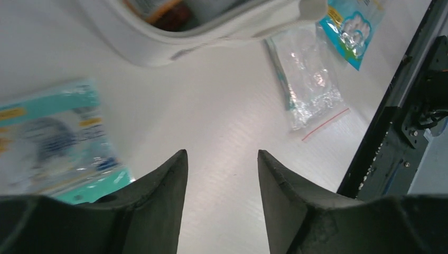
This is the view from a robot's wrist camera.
> Sideways move to line up with the teal packet located at (53, 137), please. (Unit: centimetres)
left 12.1 centimetres
> What is the depth gap between the gripper fingertips and the teal packet located at (53, 137), along the approach direction only, in centimetres?
around 1.6 centimetres
